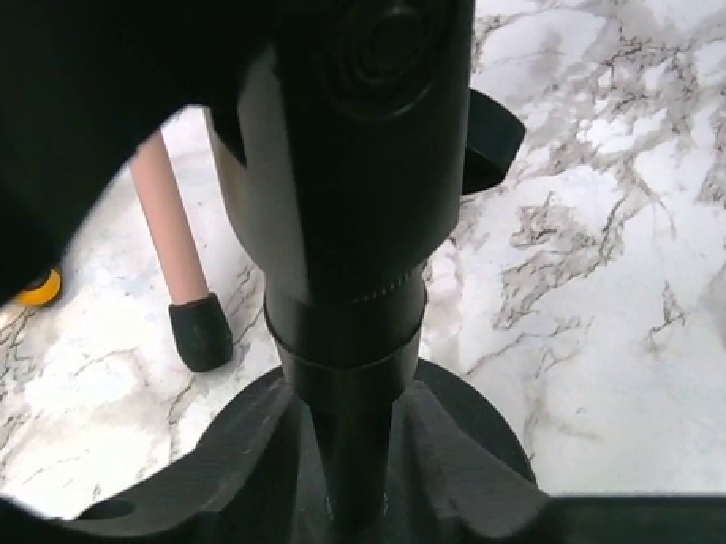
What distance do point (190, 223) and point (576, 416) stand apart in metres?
0.18

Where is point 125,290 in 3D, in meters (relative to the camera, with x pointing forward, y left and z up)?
(0.251, 0.095, -0.008)

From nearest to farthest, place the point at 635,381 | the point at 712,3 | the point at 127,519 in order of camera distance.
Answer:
the point at 127,519 < the point at 635,381 < the point at 712,3

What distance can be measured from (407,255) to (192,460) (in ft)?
0.15

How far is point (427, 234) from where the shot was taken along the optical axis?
84mm

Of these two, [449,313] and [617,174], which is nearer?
[449,313]

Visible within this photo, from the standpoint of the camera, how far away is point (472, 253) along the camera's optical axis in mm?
259

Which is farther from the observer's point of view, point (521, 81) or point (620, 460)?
point (521, 81)

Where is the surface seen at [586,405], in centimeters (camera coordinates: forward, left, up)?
(21.8, -8.0, -4.8)

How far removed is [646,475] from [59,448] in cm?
20.2

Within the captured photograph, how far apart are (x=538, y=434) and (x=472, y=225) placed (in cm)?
9.6

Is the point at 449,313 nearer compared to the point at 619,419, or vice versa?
the point at 619,419

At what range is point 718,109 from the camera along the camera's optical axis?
0.31 metres

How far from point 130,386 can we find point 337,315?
0.526 feet

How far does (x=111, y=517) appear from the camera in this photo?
0.226ft

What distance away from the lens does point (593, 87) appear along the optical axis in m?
0.32

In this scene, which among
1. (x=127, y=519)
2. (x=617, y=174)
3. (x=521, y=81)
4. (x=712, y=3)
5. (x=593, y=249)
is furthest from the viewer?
(x=712, y=3)

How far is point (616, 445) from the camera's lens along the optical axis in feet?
0.69

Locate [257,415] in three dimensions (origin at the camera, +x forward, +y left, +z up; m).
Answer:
(0.117, 0.020, -0.027)

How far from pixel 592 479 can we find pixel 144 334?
0.564 ft

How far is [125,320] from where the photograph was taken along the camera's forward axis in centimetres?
24.3

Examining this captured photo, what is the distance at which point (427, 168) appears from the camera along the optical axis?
2.99 inches

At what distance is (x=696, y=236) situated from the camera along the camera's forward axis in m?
0.26
